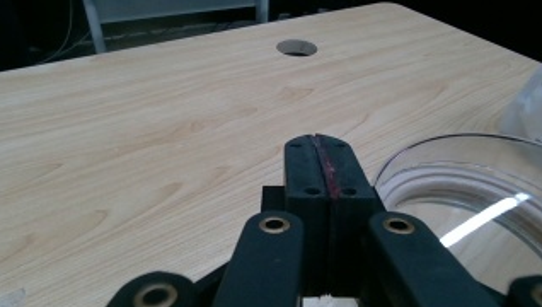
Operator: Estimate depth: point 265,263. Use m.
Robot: I'd say 0.061 m.
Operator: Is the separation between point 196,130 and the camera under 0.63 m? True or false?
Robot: true
